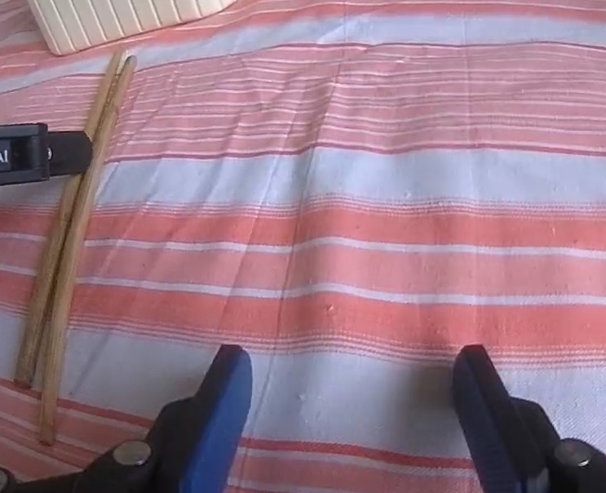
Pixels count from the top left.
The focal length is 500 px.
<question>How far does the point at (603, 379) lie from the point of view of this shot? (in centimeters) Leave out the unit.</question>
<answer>10.9</answer>
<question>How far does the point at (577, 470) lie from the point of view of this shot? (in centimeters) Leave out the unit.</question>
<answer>6.7</answer>
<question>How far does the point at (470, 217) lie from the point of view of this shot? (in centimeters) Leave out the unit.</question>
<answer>15.2</answer>
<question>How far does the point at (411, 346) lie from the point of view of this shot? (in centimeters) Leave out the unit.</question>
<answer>12.9</answer>
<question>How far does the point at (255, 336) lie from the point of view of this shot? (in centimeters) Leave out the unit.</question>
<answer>14.4</answer>
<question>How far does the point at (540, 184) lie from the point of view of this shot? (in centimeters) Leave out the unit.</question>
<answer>15.4</answer>
